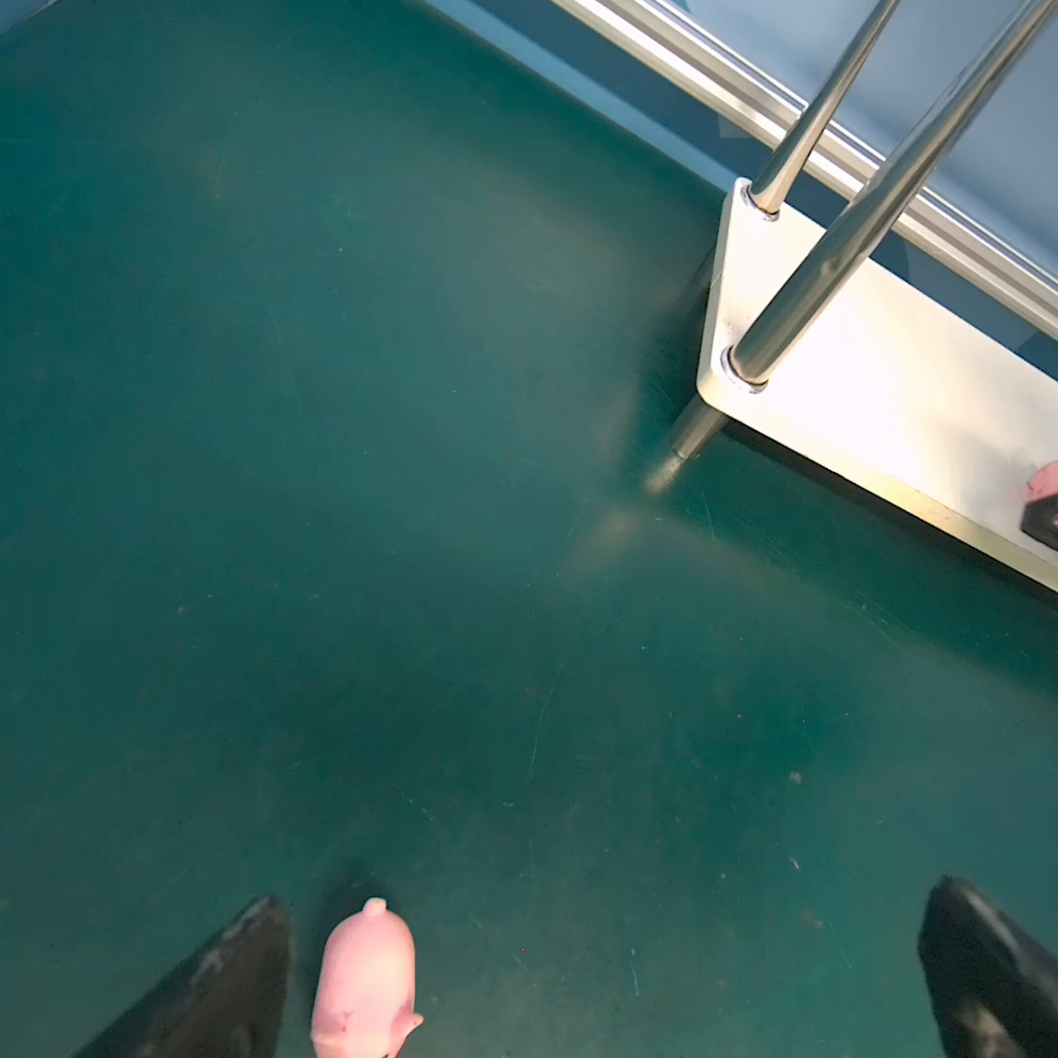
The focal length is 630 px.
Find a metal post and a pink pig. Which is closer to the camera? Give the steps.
Metal post: at (899, 179), depth ≈ 24.4 cm
Pink pig: at (364, 1017), depth ≈ 19.4 cm
Compare the depths: 19.4 < 24.4
Answer: pink pig
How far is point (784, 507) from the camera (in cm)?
40.2
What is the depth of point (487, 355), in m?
0.350
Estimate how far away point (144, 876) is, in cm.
20.4
